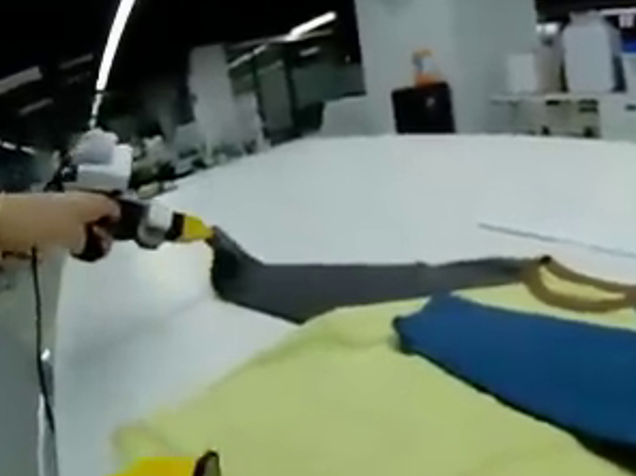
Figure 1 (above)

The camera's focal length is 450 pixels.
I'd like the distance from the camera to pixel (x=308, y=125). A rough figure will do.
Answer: 6.0 m.
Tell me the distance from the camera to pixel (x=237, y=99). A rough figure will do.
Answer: 6.0 m.
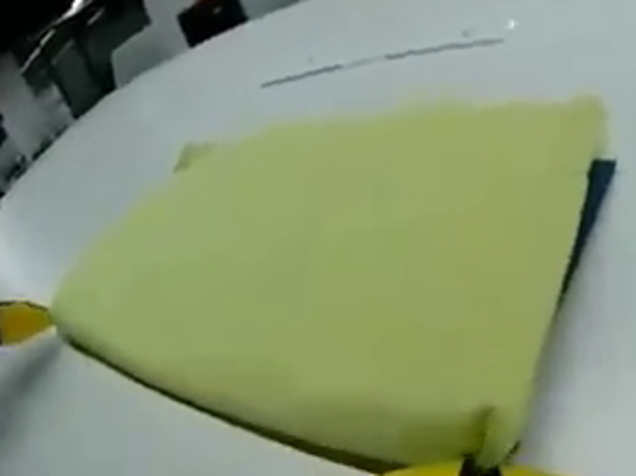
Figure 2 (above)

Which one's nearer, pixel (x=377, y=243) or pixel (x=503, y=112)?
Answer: Pixel (x=377, y=243).
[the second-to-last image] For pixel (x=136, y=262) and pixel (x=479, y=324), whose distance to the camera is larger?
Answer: Pixel (x=136, y=262).
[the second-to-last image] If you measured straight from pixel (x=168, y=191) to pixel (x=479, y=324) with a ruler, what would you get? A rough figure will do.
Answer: 1.5 m.
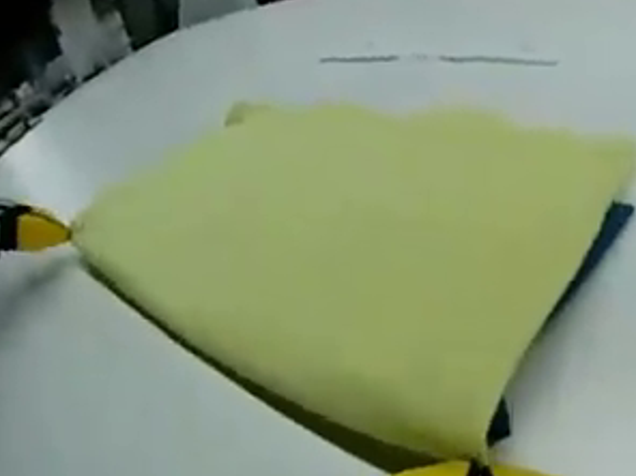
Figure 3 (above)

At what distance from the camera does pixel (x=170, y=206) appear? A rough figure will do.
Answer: 0.3 m.
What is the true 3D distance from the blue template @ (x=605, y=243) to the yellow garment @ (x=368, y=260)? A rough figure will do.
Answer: 0.1 m.
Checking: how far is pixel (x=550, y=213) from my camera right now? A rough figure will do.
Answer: 0.2 m.
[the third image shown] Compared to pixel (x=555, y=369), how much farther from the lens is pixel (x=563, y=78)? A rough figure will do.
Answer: 0.2 m.
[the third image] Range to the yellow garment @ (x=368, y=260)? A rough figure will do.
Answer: 0.2 m.
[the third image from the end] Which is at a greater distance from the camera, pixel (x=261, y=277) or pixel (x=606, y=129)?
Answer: Pixel (x=606, y=129).
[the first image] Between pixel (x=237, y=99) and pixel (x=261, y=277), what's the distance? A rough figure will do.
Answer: 5.8 m.
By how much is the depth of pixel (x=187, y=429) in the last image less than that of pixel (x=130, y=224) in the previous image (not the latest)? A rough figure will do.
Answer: 0.2 m.
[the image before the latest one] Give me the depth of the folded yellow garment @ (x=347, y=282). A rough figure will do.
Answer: 0.2 m.
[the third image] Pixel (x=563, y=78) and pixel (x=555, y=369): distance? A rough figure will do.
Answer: 0.3 m.
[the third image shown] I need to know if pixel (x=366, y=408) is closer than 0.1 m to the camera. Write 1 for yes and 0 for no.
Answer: 0
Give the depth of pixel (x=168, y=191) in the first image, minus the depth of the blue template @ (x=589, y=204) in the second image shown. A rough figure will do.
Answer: 1.5 m.
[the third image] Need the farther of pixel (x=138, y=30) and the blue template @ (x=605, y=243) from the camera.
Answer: Pixel (x=138, y=30).
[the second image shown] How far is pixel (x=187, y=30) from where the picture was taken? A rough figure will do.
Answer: 2.6 m.
